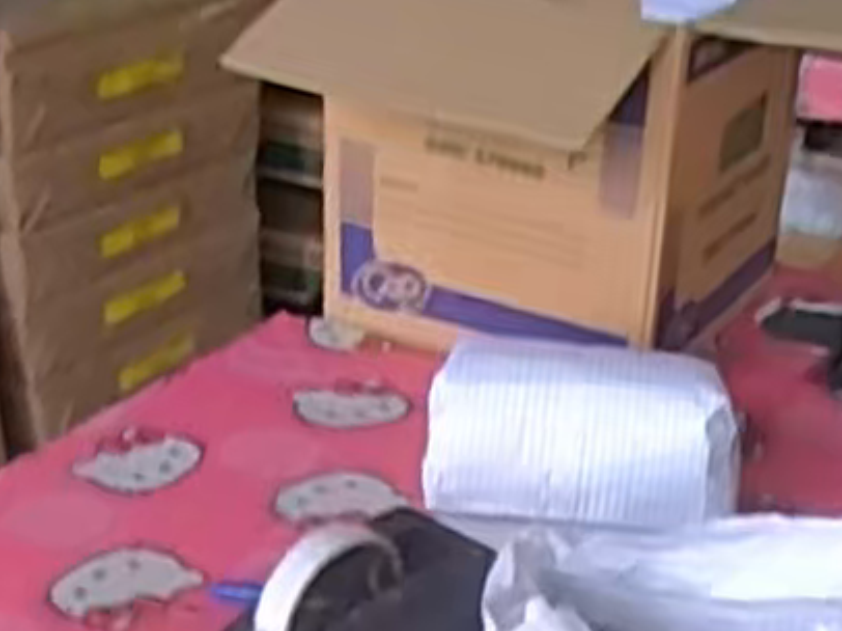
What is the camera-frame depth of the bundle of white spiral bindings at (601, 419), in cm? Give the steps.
Edge pixels: (427, 421), (740, 445)
True span parallel to the image plane: about 20.1 cm
Span in pixels = sqrt((740 - 427)^2 + (445 - 421)^2) = 314 px
Focal length: about 1490 px
Depth = focal length * true span / span in pixels = 1490 * 20.1 / 314 = 95.4 cm
